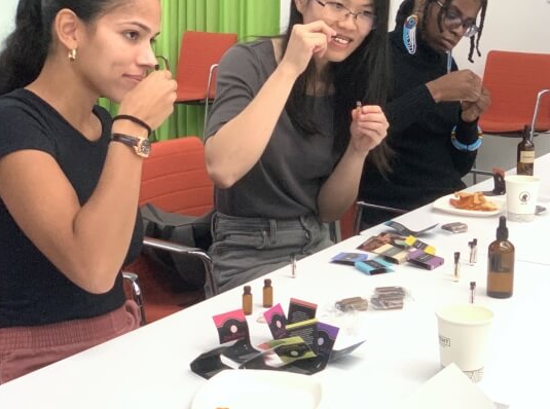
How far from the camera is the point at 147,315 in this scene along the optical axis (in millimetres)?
2287

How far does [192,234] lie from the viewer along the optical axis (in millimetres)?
2310

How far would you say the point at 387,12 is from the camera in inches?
87.9

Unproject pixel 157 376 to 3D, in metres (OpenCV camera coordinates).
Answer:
(-0.17, 0.25, 1.34)

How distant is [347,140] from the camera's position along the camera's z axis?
7.71ft

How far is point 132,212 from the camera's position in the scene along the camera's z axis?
5.14 feet

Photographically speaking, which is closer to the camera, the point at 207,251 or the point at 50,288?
the point at 50,288

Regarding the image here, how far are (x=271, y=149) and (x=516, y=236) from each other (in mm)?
622

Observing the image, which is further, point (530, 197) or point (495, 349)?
point (530, 197)

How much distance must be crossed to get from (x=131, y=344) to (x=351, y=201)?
1.00m

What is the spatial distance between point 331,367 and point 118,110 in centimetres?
60

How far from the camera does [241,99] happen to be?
2.16 metres

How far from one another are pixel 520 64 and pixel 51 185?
3.98 metres

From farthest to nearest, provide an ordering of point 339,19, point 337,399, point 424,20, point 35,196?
1. point 424,20
2. point 339,19
3. point 35,196
4. point 337,399

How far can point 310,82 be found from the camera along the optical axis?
7.59 ft

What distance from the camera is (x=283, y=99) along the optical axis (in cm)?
200

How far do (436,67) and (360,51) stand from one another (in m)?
0.73

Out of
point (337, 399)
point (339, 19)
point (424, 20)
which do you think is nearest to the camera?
point (337, 399)

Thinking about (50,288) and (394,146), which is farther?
(394,146)

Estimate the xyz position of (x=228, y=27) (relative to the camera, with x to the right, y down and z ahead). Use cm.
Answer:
(-31, -119, 609)

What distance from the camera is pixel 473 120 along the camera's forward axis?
2.92 meters

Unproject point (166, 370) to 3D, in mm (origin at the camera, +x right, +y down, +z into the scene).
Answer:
(-161, 246, 1356)

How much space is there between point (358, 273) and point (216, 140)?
455 millimetres
